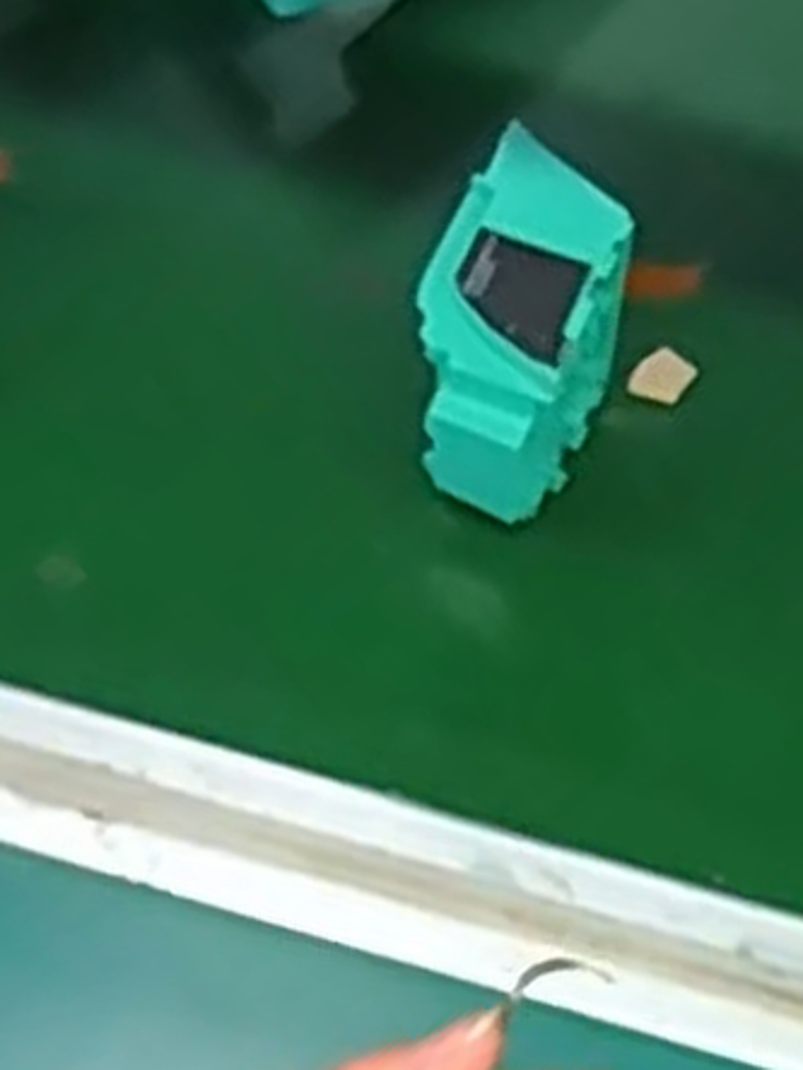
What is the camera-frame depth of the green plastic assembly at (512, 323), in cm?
46.5
